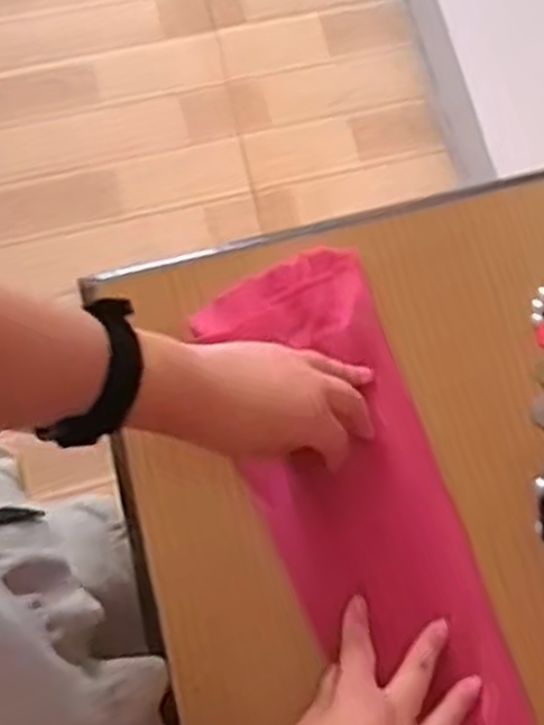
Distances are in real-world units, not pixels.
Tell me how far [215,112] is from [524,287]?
2.930ft

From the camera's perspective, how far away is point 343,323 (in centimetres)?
59.8

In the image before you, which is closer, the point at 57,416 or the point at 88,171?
the point at 57,416

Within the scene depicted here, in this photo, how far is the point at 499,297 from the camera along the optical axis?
0.633 m

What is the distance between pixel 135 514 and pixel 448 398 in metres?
0.254

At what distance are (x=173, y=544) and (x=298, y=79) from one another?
946mm

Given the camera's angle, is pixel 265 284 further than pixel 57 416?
Yes

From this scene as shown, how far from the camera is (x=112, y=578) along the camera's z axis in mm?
745

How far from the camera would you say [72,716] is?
441 millimetres

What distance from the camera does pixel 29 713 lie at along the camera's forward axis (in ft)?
1.375

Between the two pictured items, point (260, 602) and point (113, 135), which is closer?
point (260, 602)

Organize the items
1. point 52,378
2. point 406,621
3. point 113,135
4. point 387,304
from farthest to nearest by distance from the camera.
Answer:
1. point 113,135
2. point 387,304
3. point 406,621
4. point 52,378

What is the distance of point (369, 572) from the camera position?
1.891 ft

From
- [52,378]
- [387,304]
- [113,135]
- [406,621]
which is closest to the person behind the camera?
[52,378]

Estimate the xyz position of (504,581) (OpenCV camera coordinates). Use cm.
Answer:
(16.7, 15.4, 62.9)

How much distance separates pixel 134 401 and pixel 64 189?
104.2 centimetres

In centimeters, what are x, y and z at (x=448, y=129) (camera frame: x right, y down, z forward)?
(28.5, -37.7, 137.2)

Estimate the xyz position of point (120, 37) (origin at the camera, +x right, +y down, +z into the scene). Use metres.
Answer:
(-0.249, -0.545, 1.463)

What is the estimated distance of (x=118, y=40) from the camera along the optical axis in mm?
1459

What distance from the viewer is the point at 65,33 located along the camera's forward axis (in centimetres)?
147.8

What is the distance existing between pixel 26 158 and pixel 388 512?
3.438ft

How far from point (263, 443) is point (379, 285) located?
0.191 metres

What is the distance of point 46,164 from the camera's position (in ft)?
4.674
